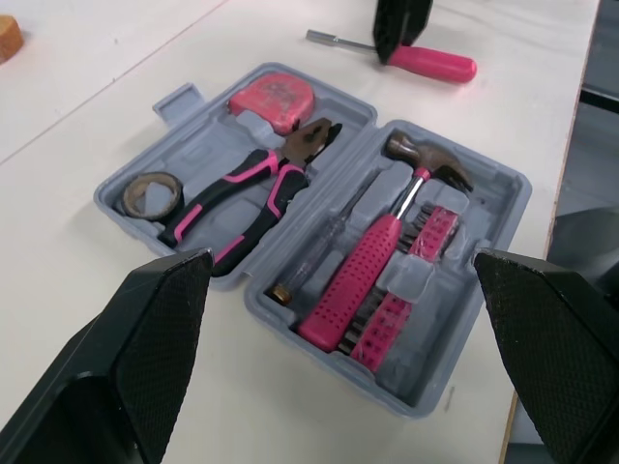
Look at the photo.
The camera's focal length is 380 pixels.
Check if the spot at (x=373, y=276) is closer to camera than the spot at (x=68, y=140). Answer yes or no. Yes
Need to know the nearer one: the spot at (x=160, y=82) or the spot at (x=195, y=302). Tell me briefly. Going with the spot at (x=195, y=302).
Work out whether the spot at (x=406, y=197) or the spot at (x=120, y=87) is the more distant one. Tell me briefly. The spot at (x=120, y=87) lies farther out.
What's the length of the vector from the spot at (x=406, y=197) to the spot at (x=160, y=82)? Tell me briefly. I'd say 0.246 metres.
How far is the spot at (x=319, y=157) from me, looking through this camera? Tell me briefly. Looks like 0.282 metres.
